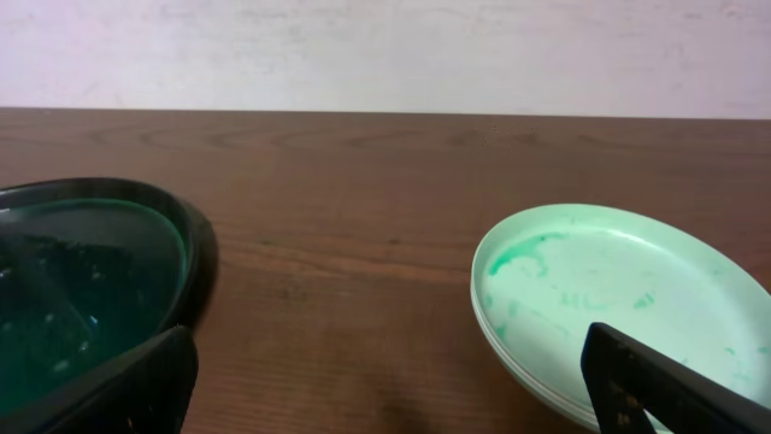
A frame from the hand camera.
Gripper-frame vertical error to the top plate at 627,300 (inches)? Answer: 3.8 in down
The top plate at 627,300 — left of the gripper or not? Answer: No
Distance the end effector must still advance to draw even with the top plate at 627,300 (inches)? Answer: Around 6.0 in
